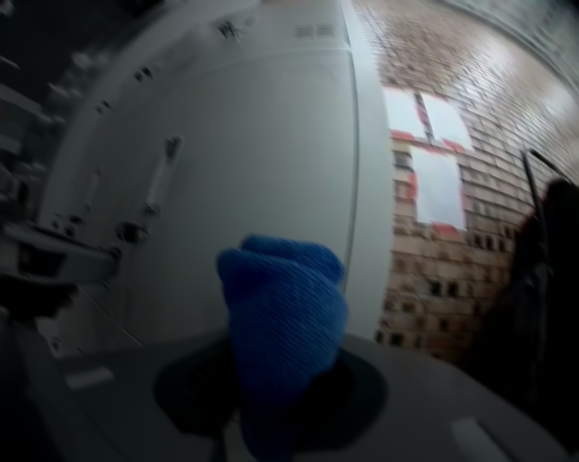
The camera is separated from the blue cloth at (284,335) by five centimetres.
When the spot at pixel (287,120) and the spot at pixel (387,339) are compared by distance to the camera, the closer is the spot at pixel (287,120).
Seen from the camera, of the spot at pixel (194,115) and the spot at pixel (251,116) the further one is the spot at pixel (194,115).
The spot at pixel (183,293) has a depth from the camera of fourteen centimetres.
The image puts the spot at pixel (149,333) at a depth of fourteen centimetres.
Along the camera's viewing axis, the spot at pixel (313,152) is fourteen centimetres out.
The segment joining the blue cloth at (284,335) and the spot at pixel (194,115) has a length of twenty-seven centimetres.
